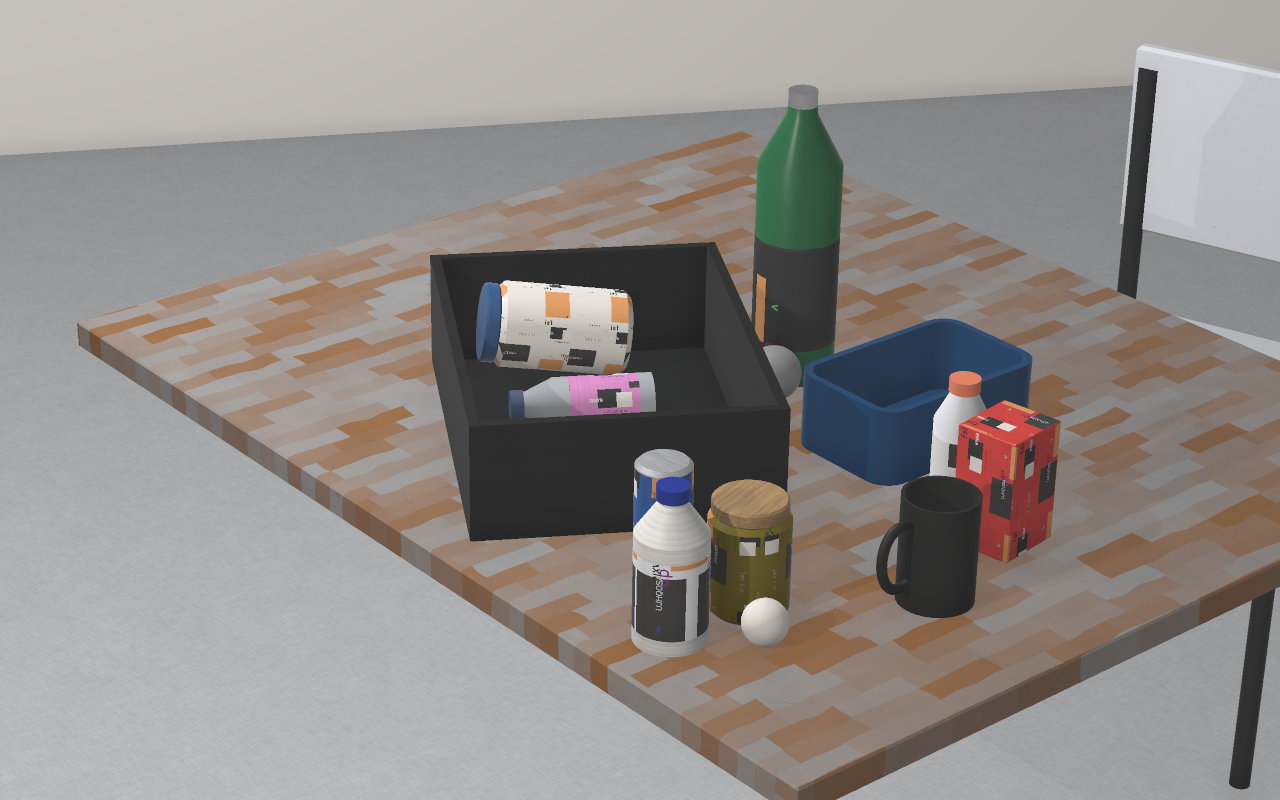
Input: Compared with the point at (480,94), is the mug located at (934,547) closer to the camera? Write 1 for yes and 0 for no.
Output: 1
Input: Is distance camera to the bottle located at (585,396) smaller than 2 meters? Write 1 for yes and 0 for no.
Output: 0
Input: distance from the point at (419,578) to the jar located at (749,546)?
Output: About 1.9 meters.
